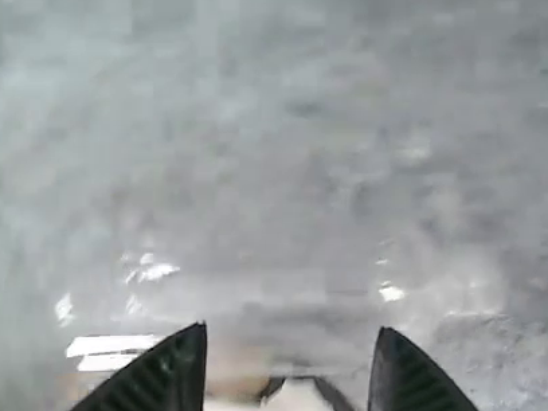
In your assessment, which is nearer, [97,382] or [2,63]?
[2,63]

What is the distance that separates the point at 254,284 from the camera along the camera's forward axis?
0.19 m

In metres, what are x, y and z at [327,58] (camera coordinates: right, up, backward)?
(0.013, 0.035, -0.147)

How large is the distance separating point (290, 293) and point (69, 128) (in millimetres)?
80

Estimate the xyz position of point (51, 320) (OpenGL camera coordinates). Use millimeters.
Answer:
(-76, -39, -205)

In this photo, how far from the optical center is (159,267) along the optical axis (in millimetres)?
187

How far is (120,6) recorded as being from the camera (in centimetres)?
14.6

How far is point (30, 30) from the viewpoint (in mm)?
151

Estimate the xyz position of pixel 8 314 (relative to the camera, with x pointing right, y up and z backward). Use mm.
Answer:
(-91, -37, -205)

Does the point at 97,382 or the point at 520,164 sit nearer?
the point at 520,164

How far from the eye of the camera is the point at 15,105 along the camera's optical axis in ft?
0.53

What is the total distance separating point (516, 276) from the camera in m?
0.18

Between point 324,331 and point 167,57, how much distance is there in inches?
3.87

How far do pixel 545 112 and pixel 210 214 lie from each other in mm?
91

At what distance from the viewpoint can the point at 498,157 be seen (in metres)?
0.16

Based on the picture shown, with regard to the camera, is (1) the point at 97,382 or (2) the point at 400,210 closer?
(2) the point at 400,210

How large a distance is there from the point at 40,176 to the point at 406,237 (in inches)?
4.15

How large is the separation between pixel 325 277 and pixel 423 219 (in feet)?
0.11

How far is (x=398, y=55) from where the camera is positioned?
5.71 inches

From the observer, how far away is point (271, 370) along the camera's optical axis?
0.680 feet

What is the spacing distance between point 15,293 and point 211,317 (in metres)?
0.07
